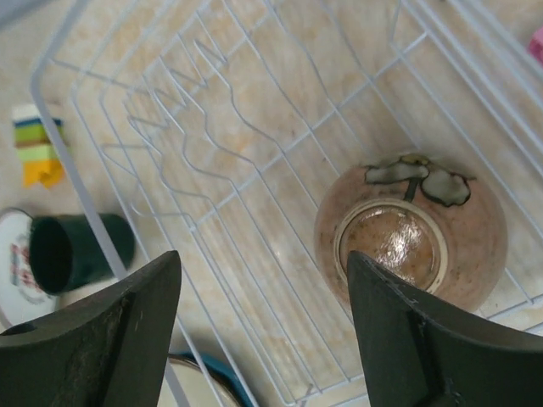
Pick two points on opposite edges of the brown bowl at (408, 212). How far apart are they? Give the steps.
True size ≈ 11.7 cm
Edge pixels: (315, 228), (506, 234)
Apparent size = √((506 − 315)² + (234 − 228)²) = 191 px
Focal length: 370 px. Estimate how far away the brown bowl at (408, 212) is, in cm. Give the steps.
Depth = focal length × true size ÷ apparent size = 370 × 11.7 ÷ 191 = 22.7 cm
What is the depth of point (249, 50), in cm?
36.0
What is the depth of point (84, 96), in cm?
48.4
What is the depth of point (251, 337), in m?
0.377
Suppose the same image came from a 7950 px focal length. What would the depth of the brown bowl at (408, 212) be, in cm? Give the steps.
Depth = focal length × true size ÷ apparent size = 7950 × 11.7 ÷ 191 = 487.0 cm
